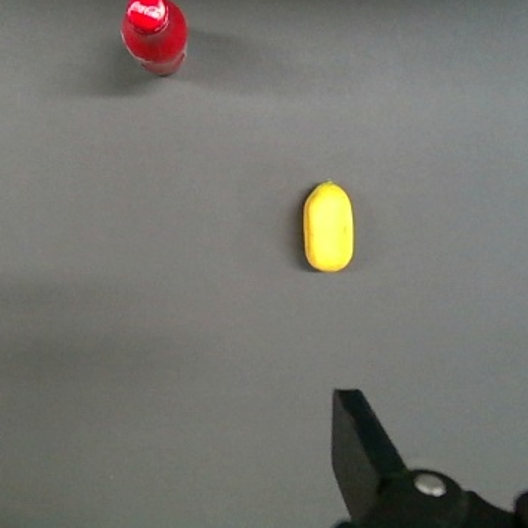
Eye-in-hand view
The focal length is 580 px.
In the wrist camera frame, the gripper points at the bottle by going up.
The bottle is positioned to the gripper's left.
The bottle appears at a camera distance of 389 millimeters.
